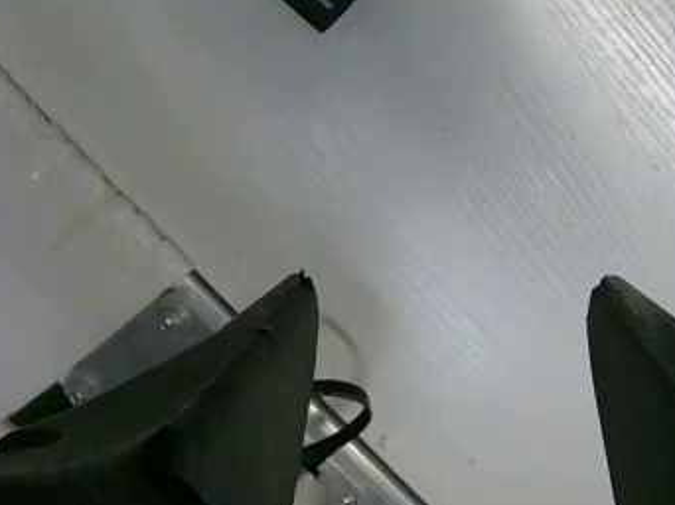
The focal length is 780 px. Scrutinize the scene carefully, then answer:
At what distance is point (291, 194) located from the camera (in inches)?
13.53

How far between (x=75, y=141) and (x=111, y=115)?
2.1 centimetres

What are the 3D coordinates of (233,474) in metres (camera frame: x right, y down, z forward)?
(-0.012, 0.027, 0.100)

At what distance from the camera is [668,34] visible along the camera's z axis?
28.8 centimetres

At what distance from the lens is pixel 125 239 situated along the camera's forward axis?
0.36m

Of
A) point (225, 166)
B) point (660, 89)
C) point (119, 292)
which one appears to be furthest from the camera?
point (119, 292)

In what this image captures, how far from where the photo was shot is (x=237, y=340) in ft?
0.38

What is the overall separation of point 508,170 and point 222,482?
0.819 ft

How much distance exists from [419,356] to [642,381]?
0.26 meters

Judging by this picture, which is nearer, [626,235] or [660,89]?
[660,89]

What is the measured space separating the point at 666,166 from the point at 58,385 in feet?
0.96

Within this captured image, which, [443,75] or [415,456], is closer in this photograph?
[443,75]

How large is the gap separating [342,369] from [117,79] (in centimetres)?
16.2

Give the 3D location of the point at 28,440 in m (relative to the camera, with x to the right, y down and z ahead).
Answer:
(-0.030, 0.018, 0.083)

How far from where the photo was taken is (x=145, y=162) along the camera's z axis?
13.78 inches

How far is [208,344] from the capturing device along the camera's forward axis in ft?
0.38

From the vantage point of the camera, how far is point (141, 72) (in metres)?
0.33

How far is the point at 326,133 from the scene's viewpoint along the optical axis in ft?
1.08

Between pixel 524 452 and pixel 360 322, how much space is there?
4.08 inches

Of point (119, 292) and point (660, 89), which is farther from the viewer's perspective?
point (119, 292)

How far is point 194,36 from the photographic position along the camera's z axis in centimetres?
32.4

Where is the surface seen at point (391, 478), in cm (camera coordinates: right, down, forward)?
(2.8, 11.1, 39.4)

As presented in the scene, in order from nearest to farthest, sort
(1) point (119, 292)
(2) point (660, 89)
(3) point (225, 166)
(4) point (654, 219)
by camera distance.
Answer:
(2) point (660, 89) → (4) point (654, 219) → (3) point (225, 166) → (1) point (119, 292)
